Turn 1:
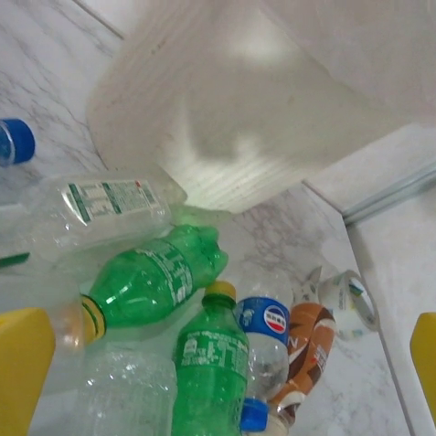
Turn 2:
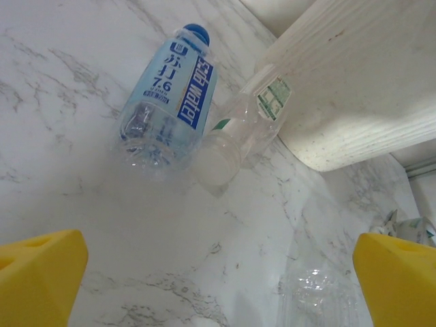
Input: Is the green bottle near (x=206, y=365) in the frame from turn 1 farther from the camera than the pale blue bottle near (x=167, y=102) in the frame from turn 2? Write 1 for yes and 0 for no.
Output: 1
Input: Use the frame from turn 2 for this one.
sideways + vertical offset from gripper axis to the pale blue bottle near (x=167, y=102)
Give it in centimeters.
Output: 3.6 left; 2.0 up
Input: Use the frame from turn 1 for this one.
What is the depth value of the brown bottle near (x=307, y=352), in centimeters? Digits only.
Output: 36.7
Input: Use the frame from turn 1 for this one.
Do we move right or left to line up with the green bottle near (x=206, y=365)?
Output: left
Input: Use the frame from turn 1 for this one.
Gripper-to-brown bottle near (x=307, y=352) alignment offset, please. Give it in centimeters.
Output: 7.7 right; 22.8 down
